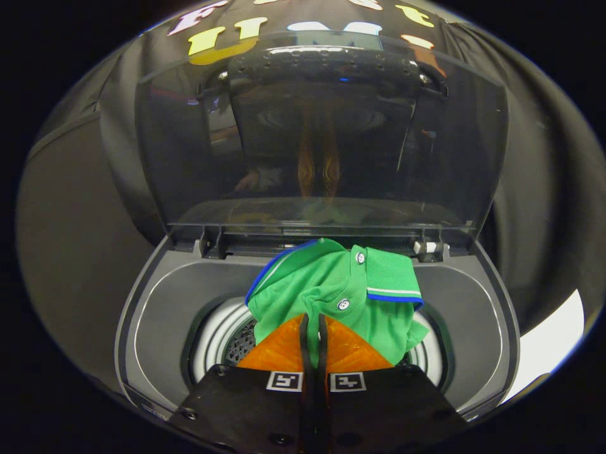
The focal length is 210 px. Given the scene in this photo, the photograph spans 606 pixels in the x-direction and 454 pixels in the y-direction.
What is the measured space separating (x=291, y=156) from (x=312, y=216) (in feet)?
0.199

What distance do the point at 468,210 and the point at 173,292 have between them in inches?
11.75

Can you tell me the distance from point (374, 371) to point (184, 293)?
0.609 ft

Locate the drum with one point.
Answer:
(219,340)

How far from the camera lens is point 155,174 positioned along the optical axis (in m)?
0.153

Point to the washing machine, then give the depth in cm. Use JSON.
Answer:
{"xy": [161, 328], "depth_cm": 14.0}

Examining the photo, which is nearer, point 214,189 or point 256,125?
point 256,125

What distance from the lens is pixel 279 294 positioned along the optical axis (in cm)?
14.4

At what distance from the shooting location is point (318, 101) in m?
0.114

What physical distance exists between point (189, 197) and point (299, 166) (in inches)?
4.09

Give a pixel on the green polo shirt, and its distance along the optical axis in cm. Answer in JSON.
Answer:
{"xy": [345, 290], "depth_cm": 13.3}

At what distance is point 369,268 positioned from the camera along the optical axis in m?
0.141

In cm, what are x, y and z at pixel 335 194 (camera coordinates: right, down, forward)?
(2.5, -3.0, 16.0)

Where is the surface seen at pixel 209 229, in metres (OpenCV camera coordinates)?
(-0.088, 0.002, 0.180)

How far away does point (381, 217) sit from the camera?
170mm

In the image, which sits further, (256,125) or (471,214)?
(471,214)

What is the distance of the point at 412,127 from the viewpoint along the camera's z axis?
0.118 m

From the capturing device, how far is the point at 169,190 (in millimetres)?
161

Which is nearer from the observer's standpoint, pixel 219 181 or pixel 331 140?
pixel 331 140

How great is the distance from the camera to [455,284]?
155 millimetres
